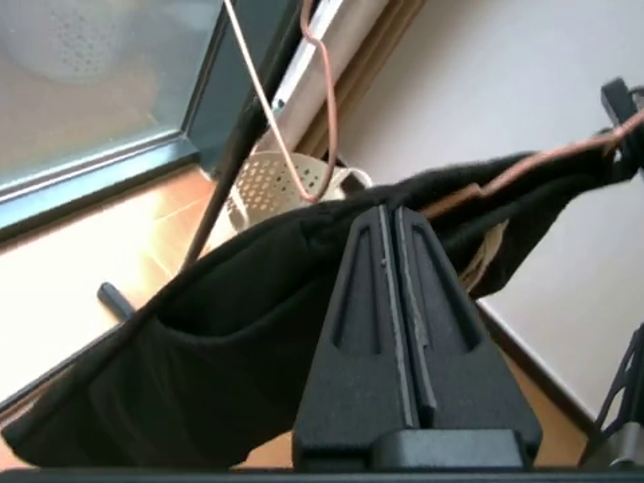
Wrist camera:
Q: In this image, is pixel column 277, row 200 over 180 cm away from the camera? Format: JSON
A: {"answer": false}
